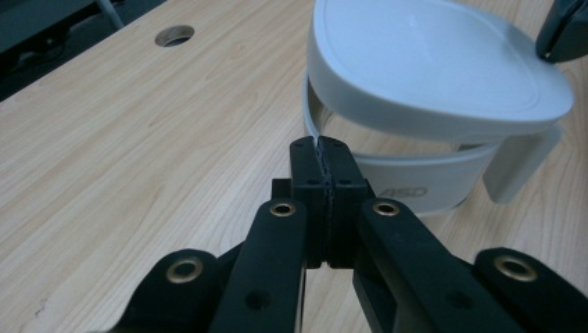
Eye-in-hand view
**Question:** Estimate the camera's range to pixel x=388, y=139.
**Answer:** about 239 mm

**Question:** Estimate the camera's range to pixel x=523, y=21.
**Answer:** about 319 mm

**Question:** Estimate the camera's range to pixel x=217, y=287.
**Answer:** about 61 mm

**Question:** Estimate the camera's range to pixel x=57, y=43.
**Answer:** about 1626 mm

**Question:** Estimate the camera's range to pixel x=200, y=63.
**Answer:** about 326 mm

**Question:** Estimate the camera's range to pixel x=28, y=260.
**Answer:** about 206 mm

